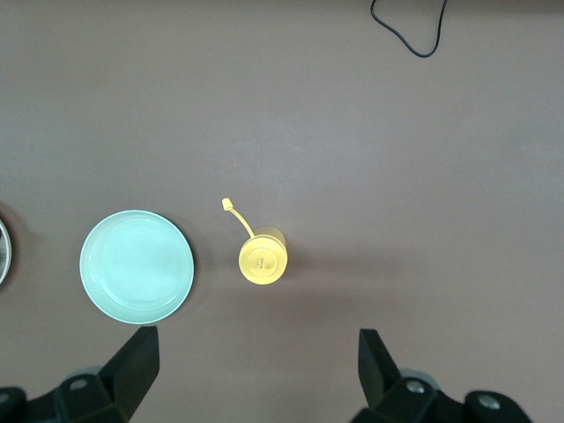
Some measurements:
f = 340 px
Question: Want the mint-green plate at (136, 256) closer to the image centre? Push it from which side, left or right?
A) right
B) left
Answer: B

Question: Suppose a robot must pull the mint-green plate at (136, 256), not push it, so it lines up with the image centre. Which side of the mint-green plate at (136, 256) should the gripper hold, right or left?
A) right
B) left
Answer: A

